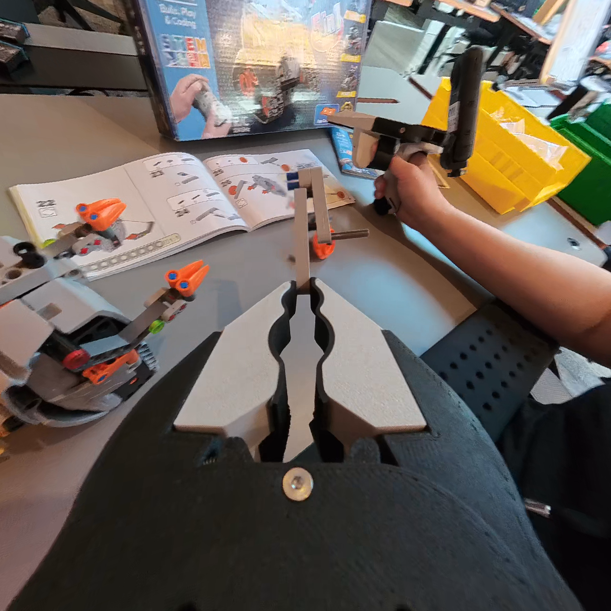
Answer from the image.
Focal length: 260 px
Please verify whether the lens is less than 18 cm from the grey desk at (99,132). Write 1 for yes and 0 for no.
0

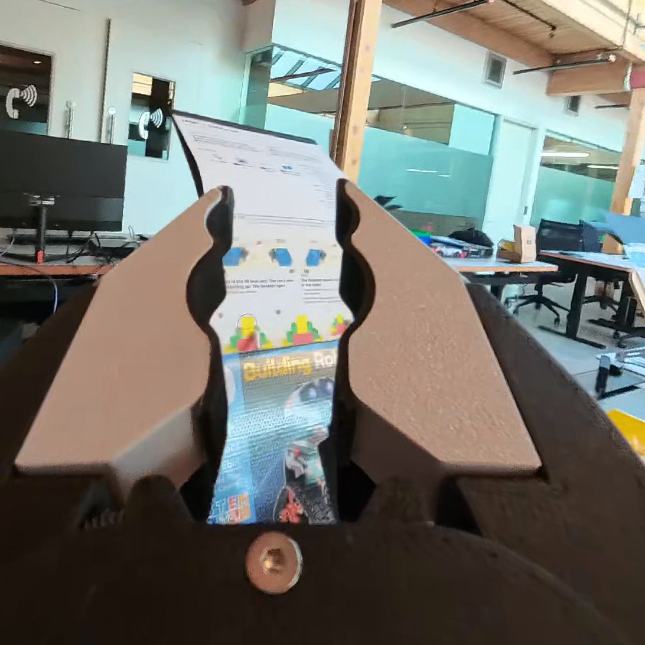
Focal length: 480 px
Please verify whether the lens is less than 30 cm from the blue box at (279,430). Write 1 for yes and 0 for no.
0

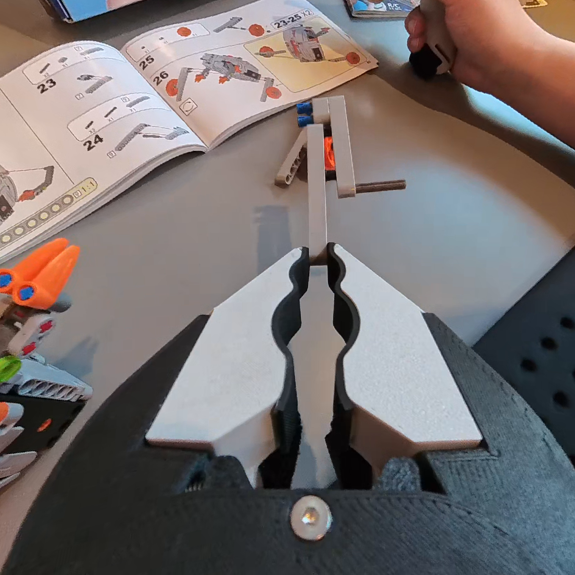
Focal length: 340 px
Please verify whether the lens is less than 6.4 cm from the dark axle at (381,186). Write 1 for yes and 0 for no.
0

